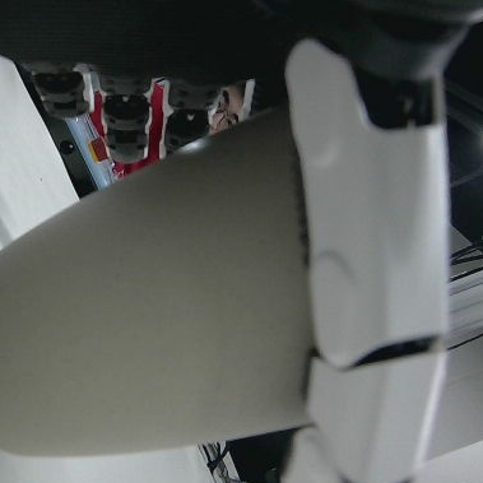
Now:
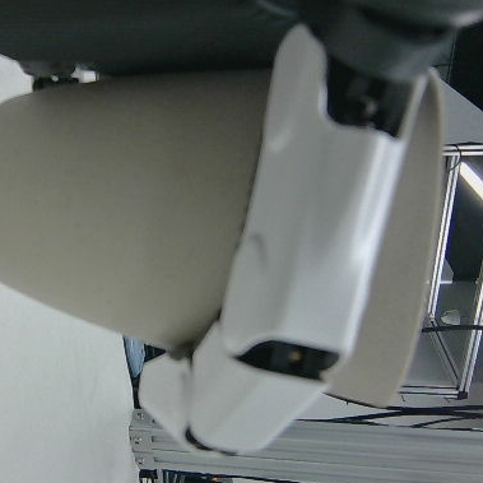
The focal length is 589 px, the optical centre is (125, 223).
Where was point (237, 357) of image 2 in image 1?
on the gripper
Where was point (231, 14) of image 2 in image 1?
on the gripper
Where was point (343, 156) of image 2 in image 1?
moved
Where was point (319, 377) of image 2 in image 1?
on the gripper
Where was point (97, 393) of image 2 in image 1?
hidden
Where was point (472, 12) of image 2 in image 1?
on the gripper
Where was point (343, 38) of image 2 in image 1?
on the gripper
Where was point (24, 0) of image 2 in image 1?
on the gripper
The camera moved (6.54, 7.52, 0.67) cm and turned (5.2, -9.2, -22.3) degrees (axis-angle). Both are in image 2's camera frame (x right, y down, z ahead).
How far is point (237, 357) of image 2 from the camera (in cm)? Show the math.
In image 1: it moves with the camera, so can't triangulate
Depth ≈ 8.7 cm
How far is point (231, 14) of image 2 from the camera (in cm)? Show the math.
In image 1: it moves with the camera, so can't triangulate
Depth ≈ 8.0 cm
